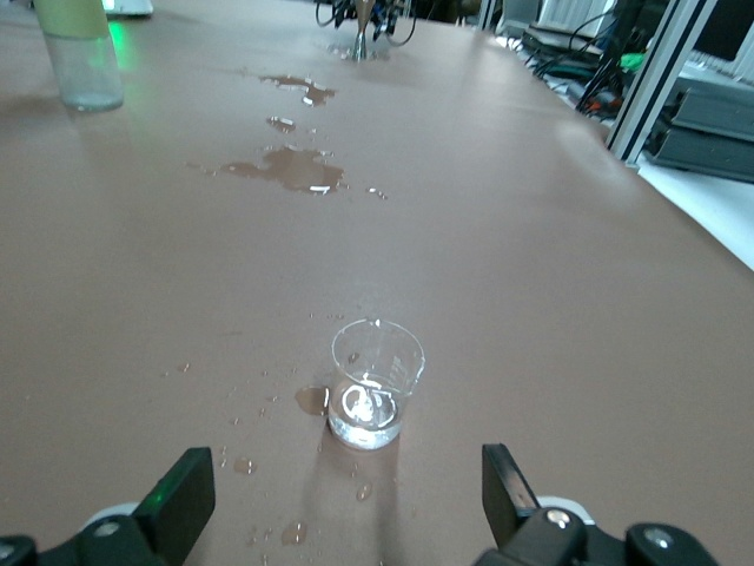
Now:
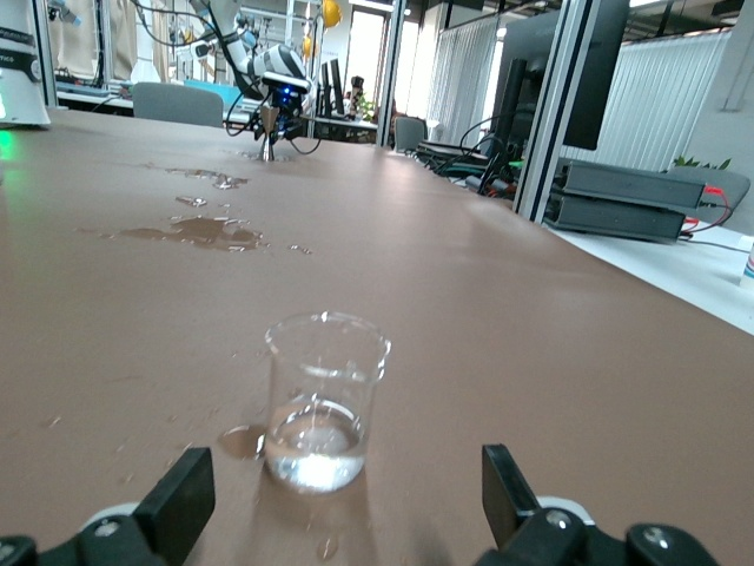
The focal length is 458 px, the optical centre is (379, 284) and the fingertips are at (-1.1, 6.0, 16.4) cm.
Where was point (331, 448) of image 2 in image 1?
[375, 418]
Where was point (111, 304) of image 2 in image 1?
[217, 255]
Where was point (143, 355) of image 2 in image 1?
[242, 311]
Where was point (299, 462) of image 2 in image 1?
[349, 427]
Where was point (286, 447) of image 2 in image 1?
[341, 413]
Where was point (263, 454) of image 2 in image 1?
[326, 413]
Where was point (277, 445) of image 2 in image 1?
[335, 409]
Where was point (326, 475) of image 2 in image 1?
[369, 439]
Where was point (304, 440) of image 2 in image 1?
[354, 410]
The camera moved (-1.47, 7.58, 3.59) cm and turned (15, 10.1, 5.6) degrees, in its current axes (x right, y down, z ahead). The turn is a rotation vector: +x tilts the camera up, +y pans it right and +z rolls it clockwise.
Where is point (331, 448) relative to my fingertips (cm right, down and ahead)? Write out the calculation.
Same point in image 1: (375, 418)
Lens distortion: small
With the camera's turn undone = (375, 418) rotated by (-15, -10.1, -5.6) degrees = (309, 570)
Parallax in y = 570 - 448 = 122 px
Pixels from centre = 570 - 284 = 286 px
Depth = (focal length * move down - pixels from centre * move ahead) / parallax = (458 * 7.58 - 286 * 3.59) / 122 = (3471.64 - 1026.74) / 122 = 2444.9 / 122 = 20.0 cm
Right of the camera = (x - centre x) * depth / focal length = (331 - 379) * 20.0 / 458 = -2.1 cm
Down from the camera = (y - centre y) * depth / focal length = (448 - 284) * 20.0 / 458 = 7.2 cm
From the fingertips = (right, down, depth) - fingertips = (-2.1, 7.2, 20.0) - (-1.1, 6.0, 16.4) = (-1.0, 1.2, 3.6) cm
Would closing now pinch that exact spot? no
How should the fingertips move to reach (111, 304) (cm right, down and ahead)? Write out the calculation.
Same point in image 1: (217, 255)
Lens distortion: small
With the camera's turn undone = (217, 255) rotated by (-15, -10.1, -5.6) degrees = (117, 401)
Parallax in y = 401 - 304 = 97 px
Pixels from centre = 401 - 284 = 117 px
Depth = (focal length * move down - pixels from centre * move ahead) / parallax = (458 * 7.58 - 117 * 3.59) / 97 = (3471.64 - 420.03) / 97 = 3051.61 / 97 = 31.5 cm
Right of the camera: about -18.7 cm
Down from the camera: about 1.4 cm
From the fingertips = (right, down, depth) - fingertips = (-18.7, 1.4, 31.5) - (-1.1, 6.0, 16.4) = (-17.6, -4.6, 15.1) cm
Would closing now pinch that exact spot? no
